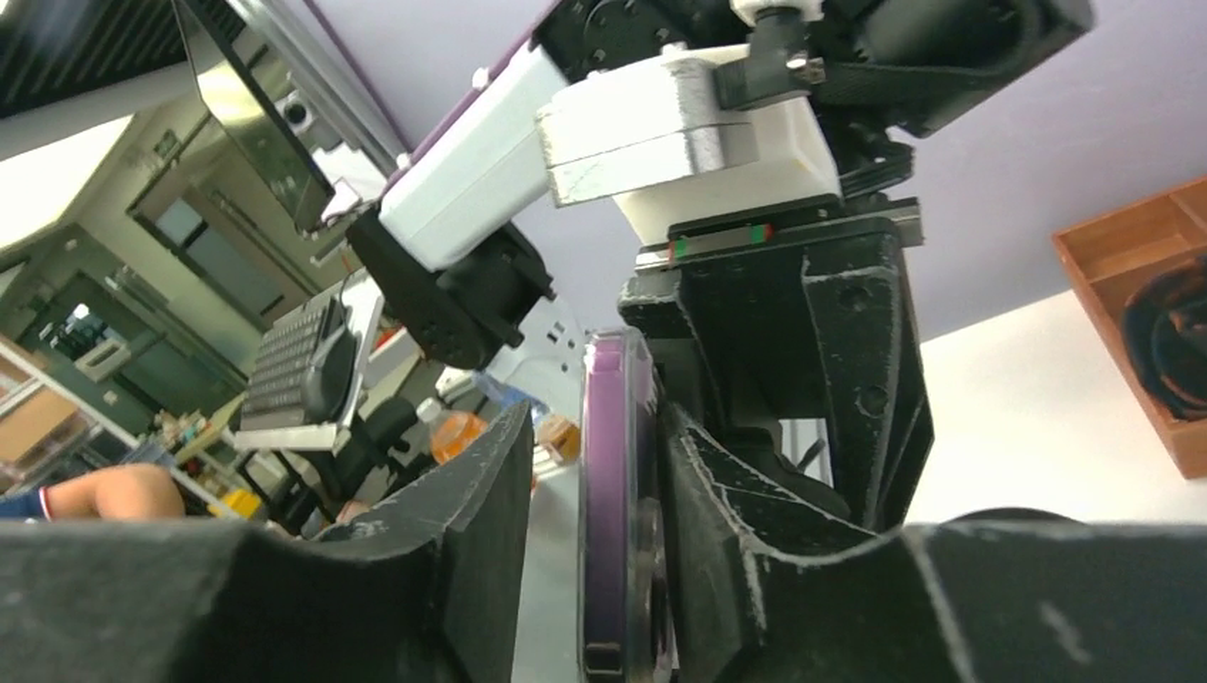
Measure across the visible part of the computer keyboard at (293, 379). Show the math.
Actual span ≈ 13.7 cm
Edges: (280, 427), (312, 311)
Span in pixels = √((312 - 280)² + (427 - 311)²) = 120 px
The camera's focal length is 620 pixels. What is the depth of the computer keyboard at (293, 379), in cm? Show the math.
Distance from the camera = focal length × actual span / span in pixels = 620 × 13.7 / 120 = 70.8 cm
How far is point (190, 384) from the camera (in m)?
5.09
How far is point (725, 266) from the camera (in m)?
0.17
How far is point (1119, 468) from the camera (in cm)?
43.9
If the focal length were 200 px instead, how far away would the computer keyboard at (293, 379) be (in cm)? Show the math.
Distance from the camera = focal length × actual span / span in pixels = 200 × 13.7 / 120 = 22.8 cm
